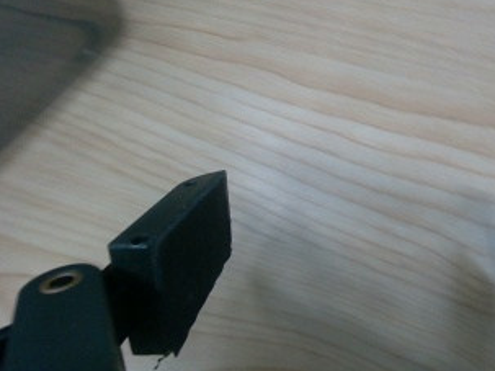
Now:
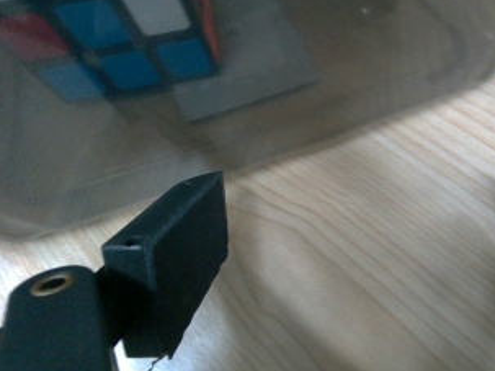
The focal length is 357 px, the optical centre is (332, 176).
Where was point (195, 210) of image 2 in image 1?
on the gripper
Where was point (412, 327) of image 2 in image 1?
out of view
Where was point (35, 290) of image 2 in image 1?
on the gripper
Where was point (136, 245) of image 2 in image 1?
on the gripper
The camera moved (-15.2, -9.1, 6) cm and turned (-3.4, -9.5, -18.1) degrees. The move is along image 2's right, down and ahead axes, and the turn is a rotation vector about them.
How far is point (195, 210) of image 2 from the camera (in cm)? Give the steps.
In image 1: it moves with the camera, so can't triangulate
Estimated depth ≈ 7.4 cm
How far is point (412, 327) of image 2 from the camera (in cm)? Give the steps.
In image 1: out of view, so can't triangulate
Estimated depth ≈ 9.2 cm
